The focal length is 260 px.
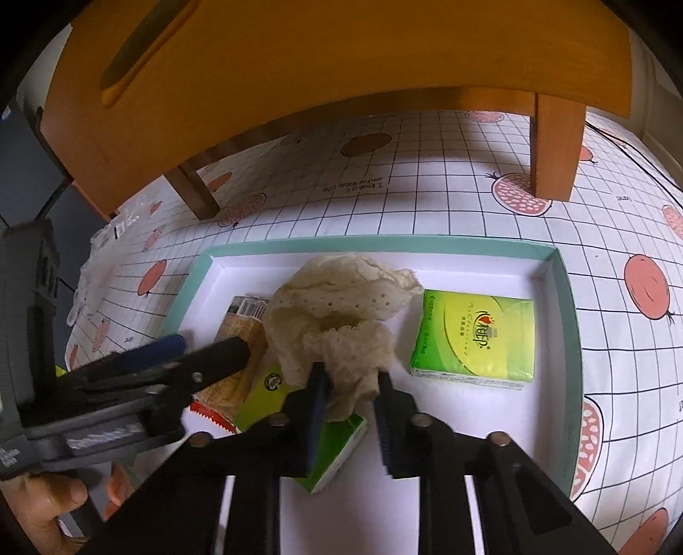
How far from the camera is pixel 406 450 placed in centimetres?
7.2

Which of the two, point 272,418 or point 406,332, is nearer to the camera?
point 272,418

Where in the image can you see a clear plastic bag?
(107, 256)

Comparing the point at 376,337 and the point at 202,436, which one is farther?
the point at 376,337

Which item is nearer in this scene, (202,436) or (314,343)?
(202,436)

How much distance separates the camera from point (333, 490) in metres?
0.117

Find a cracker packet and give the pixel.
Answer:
(243, 325)

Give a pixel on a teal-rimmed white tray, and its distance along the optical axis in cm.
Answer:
[384,243], 17.3 cm

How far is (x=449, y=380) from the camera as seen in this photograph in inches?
5.10

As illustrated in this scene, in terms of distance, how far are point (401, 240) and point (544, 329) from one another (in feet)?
0.355

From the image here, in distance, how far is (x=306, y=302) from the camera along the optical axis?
139mm

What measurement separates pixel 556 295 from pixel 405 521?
0.504 ft

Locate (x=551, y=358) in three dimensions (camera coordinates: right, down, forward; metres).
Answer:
(0.117, 0.034, 0.110)

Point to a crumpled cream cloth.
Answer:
(337, 308)

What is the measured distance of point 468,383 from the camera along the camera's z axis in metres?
0.124

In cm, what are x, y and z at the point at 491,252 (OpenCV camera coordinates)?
(9.4, -2.9, 14.5)

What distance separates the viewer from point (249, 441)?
0.231ft

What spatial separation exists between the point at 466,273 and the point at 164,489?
18.9 centimetres

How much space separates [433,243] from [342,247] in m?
0.064

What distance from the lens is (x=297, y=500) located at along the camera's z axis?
118 millimetres

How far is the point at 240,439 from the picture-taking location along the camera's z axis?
0.071m
